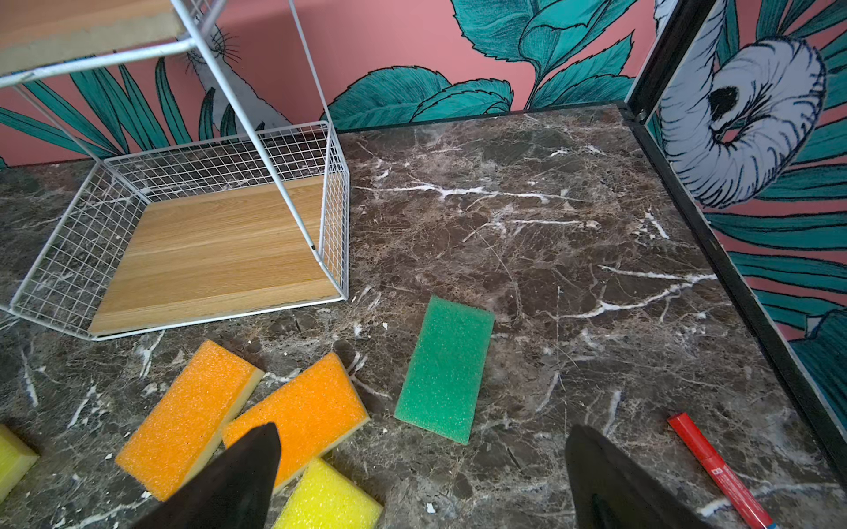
left/right + up/down from the gripper's centerline to the red marker at (745, 504)
Give it in cm.
24.3 to the right, then 15.3 down
How far left or right should I steer the arm to line up with the orange sponge at (174, 441), in cm?
22.0 to the left
Determine if the green rectangular sponge at (436, 404) is positioned left of the end effector.
nope
Determine if the end effector, advanced 6 cm along its pointing direction, would still be short of the green rectangular sponge at (436, 404).
yep
Does the TCP fall short of the red marker at (745, 504) after 9.2 cm along its heading?
nope
